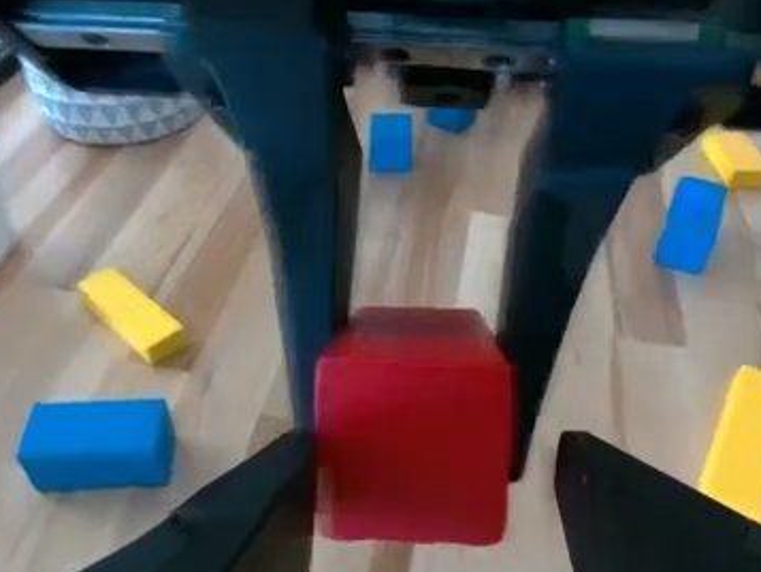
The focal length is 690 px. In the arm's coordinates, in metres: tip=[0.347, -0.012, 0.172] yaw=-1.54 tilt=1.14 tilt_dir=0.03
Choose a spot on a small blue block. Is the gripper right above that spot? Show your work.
Small blue block: at (393, 124)
Where the gripper would land: (449, 466)
Offset right in the image ≈ -0.006 m
Offset up in the image ≈ 0.403 m
Image right, in the arm's axes = (cos(yaw), sin(yaw)) = (cos(-1.54), sin(-1.54)) = (0.031, -1.000)
Image up, in the arm's axes = (-sin(yaw), cos(yaw)) = (1.000, 0.031)
Move = offset right × image right + offset up × image up = -0.006 × (0.031, -1.000) + 0.403 × (1.000, 0.031) = (0.403, 0.018) m
New position = tip + move = (0.347, -0.012) + (0.403, 0.018) = (0.750, 0.006) m
Distance to move = √(0.403² + 0.018²) = 0.403 m
Lined up (within 0.02 m)? 0.403 ≥ 0.02, so no
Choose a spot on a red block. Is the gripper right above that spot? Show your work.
Red block: at (412, 370)
Where the gripper would land: (449, 466)
Offset right in the image ≈ -0.007 m
Offset up in the image ≈ 0.007 m
Image right, in the arm's axes = (cos(yaw), sin(yaw)) = (cos(-1.54), sin(-1.54)) = (0.031, -1.000)
Image up, in the arm's axes = (-sin(yaw), cos(yaw)) = (1.000, 0.031)
Move = offset right × image right + offset up × image up = -0.007 × (0.031, -1.000) + 0.007 × (1.000, 0.031) = (0.007, 0.007) m
New position = tip + move = (0.347, -0.012) + (0.007, 0.007) = (0.354, -0.005) m
Distance to move = √(0.007² + 0.007²) = 0.010 m
Lined up (within 0.02 m)? 0.010 < 0.02, so yes
